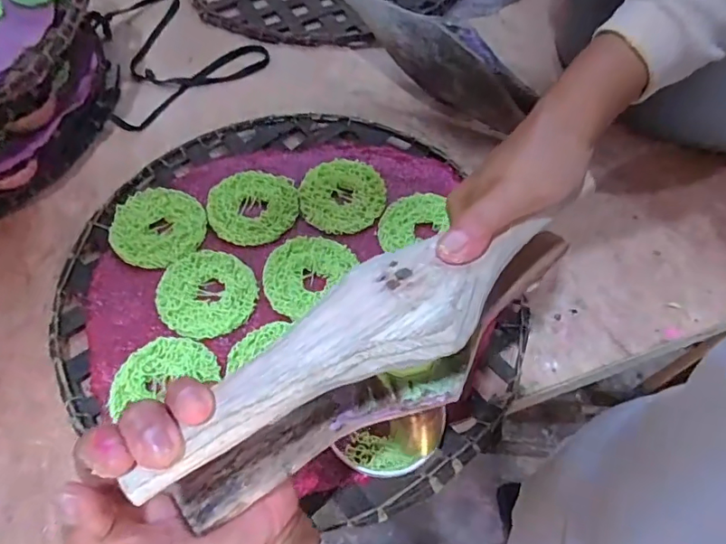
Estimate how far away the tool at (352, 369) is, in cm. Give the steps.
Edges: (185, 525), (545, 218)
Real size across the line of sight: about 23.1 cm
Size in pixels = sqrt((545 - 185)^2 + (525 - 218)^2) = 473 px
Focal length: about 510 px
Depth = focal length * real size / size in pixels = 510 * 23.1 / 473 = 24.9 cm
